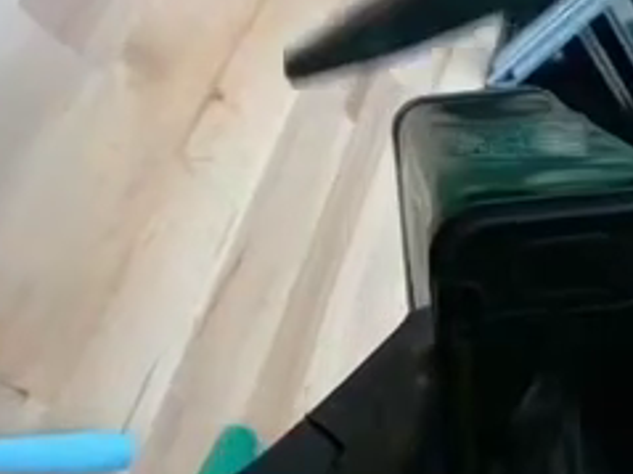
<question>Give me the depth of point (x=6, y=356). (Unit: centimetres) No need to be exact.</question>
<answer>33 centimetres, roughly.</answer>
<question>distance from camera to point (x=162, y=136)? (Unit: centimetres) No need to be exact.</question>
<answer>I'd estimate 39 centimetres.</answer>
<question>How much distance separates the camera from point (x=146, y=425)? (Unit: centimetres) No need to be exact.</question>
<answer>Close to 37 centimetres.</answer>
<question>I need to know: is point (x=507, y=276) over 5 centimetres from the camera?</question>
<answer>yep</answer>
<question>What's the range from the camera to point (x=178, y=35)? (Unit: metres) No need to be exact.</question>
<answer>The depth is 0.40 metres.</answer>
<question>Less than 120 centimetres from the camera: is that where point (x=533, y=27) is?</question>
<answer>yep</answer>
